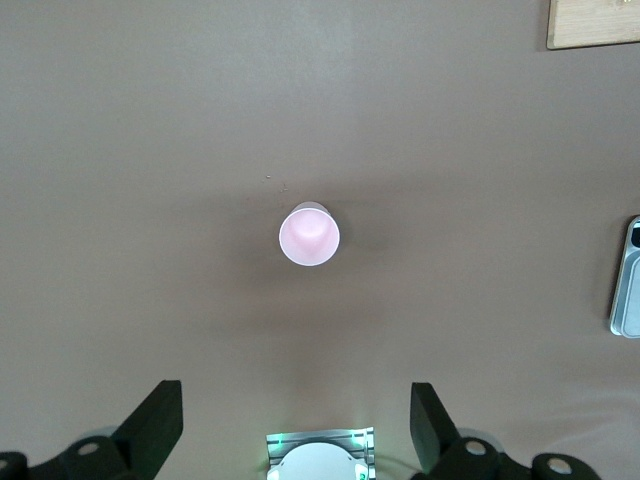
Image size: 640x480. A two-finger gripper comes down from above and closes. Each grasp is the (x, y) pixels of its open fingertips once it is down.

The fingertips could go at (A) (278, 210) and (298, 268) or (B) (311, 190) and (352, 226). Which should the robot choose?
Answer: A

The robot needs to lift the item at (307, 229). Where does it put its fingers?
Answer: [[276, 229], [342, 229]]

